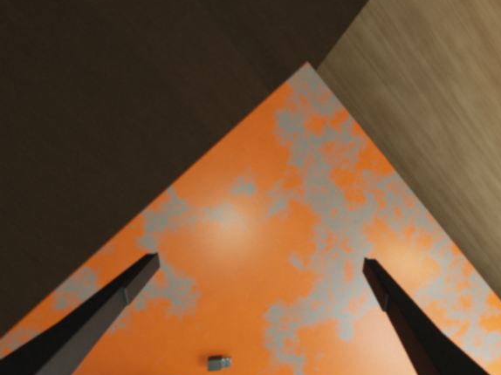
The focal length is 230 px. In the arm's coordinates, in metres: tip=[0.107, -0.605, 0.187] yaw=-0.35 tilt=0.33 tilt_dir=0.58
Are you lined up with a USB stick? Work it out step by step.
USB stick: at (218, 363)
Where the gripper would land: (245, 212)
Offset right in the image ≈ -0.031 m
Offset up in the image ≈ -0.190 m
Image right, in the arm's axes = (cos(yaw), sin(yaw)) = (cos(-0.35), sin(-0.35)) = (0.939, -0.343)
Image up, in the arm's axes = (-sin(yaw), cos(yaw)) = (0.343, 0.939)
Move = offset right · image right + offset up · image up = -0.031 · (0.939, -0.343) + (-0.190) · (0.343, 0.939) = (-0.094, -0.168) m
Target = tip + move = (0.107, -0.605) + (-0.094, -0.168) = (0.013, -0.773) m
Distance to move = √((-0.094)² + (-0.168)²) = 0.193 m
Lined up (within 0.02 m)? 0.193 ≥ 0.02, so no
